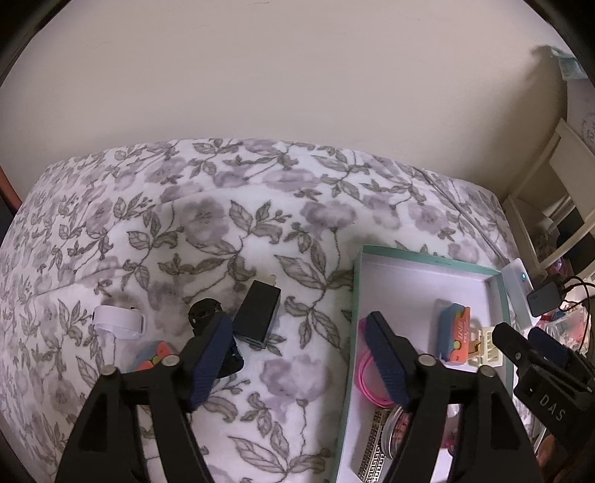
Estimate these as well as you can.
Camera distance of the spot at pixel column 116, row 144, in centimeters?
37.4 centimeters
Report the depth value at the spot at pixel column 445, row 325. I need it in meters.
0.200 meters
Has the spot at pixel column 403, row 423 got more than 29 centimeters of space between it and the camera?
no
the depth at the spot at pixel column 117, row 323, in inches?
6.1 inches
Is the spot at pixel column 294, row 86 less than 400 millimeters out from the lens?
yes
